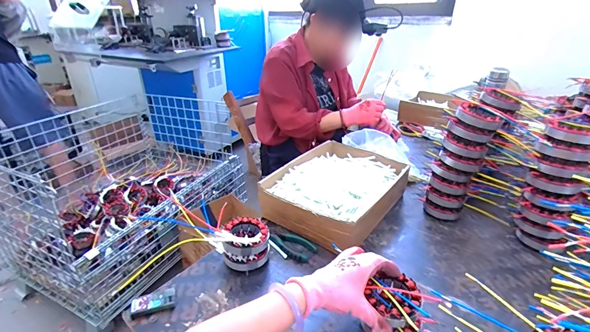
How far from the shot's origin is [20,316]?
1191mm

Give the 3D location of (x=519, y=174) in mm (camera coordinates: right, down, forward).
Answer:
(466, 17, 659)

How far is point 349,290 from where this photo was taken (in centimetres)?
43.4

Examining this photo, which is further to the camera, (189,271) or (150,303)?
(189,271)

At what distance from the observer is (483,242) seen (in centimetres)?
66.8

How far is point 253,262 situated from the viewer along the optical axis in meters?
0.586

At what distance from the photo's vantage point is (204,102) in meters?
1.636

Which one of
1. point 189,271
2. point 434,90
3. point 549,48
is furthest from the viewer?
point 549,48

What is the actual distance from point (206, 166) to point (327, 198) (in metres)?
1.076

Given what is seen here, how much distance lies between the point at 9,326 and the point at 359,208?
4.509ft

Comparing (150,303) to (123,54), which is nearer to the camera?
(150,303)

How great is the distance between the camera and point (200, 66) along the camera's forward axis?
6.088 feet

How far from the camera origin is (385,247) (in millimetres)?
656

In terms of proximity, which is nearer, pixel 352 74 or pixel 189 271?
pixel 189 271

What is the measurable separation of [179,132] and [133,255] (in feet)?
2.261

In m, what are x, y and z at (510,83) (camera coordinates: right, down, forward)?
(1.082, -0.413, 1.597)

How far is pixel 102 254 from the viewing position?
978 millimetres

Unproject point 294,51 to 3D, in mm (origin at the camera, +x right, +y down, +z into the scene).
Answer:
(-1, -388, 1074)

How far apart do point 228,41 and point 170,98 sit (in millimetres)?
587

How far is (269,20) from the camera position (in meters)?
2.279

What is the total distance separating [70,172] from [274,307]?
151.7 cm

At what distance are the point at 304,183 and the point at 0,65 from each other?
149.0 centimetres

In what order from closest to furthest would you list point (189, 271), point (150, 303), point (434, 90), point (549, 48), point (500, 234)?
point (150, 303) → point (189, 271) → point (500, 234) → point (434, 90) → point (549, 48)
